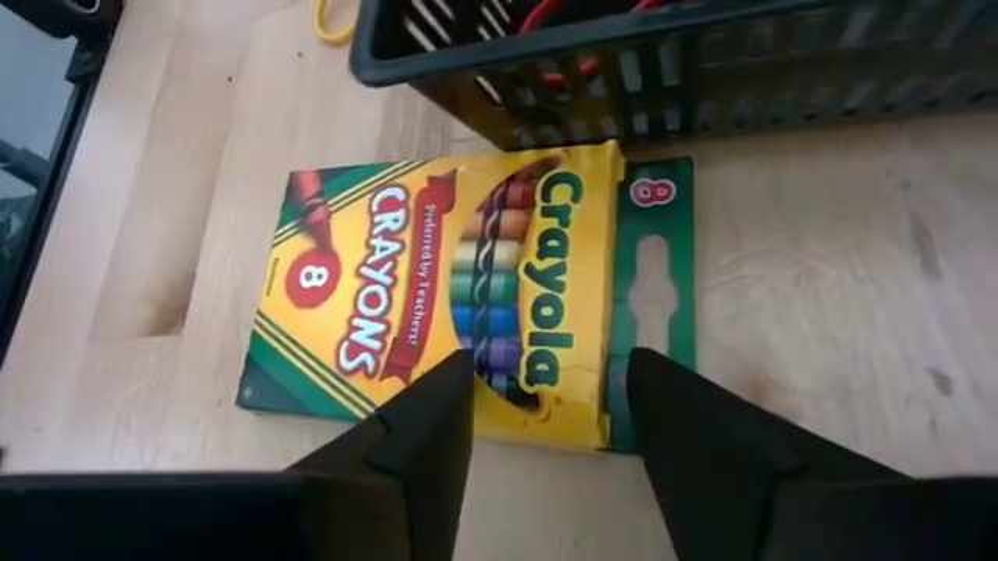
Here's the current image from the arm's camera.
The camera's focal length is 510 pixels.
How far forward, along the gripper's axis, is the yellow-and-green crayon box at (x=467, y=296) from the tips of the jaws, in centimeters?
1.2 cm.

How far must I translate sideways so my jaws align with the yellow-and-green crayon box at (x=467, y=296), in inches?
0.7 in to the left.

